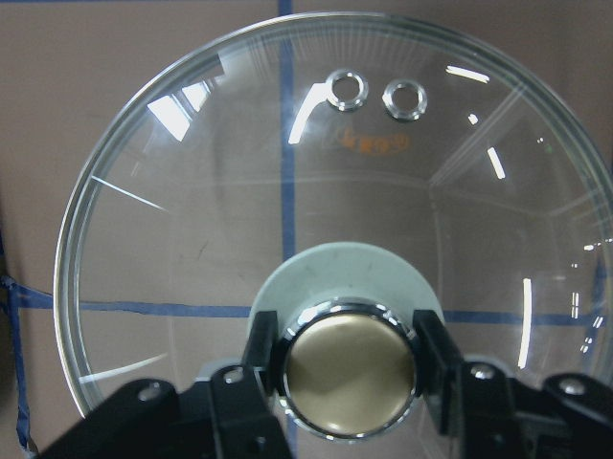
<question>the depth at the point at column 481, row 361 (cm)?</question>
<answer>11cm</answer>
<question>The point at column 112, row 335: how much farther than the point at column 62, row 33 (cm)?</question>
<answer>5cm</answer>
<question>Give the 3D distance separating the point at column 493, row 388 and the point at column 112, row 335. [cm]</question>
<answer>35cm</answer>
